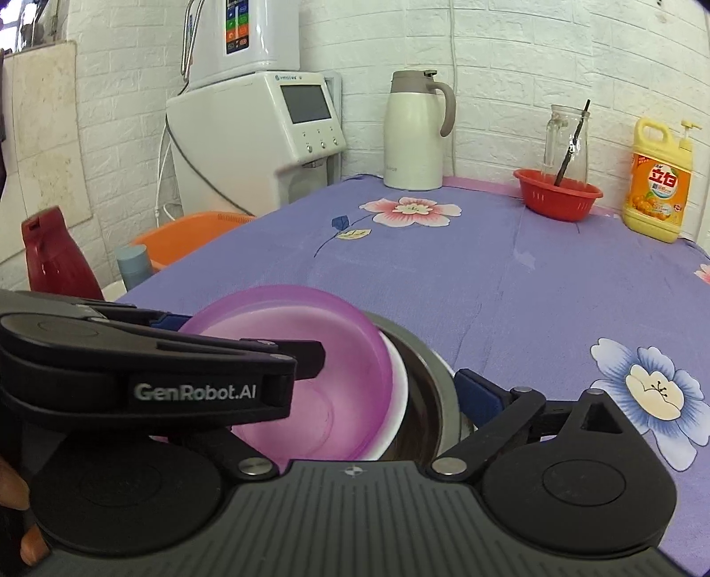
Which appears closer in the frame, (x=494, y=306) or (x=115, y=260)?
(x=494, y=306)

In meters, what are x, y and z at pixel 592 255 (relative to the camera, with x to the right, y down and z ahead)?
(0.330, -0.046, 0.372)

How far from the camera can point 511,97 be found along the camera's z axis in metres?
0.56

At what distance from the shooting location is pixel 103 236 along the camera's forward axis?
0.72 meters

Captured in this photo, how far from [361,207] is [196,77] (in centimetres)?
59.4

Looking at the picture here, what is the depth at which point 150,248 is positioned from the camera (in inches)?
26.69

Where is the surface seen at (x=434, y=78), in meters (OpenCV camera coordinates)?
(0.178, -0.474, 0.621)

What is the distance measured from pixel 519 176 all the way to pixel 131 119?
38.61 inches

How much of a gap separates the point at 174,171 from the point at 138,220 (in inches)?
7.40

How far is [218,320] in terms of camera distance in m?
0.15

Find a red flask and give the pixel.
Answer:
[53,256]

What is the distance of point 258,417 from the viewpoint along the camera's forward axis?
0.08 m

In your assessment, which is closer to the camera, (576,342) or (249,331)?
(249,331)

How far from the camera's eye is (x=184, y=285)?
0.33 m

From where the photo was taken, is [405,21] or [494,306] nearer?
[494,306]

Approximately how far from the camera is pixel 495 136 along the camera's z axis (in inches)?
24.70

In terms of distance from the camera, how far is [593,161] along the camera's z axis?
0.54 m

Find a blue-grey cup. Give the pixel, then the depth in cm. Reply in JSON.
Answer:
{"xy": [133, 266], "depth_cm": 43.0}

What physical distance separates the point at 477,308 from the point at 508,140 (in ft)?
1.74
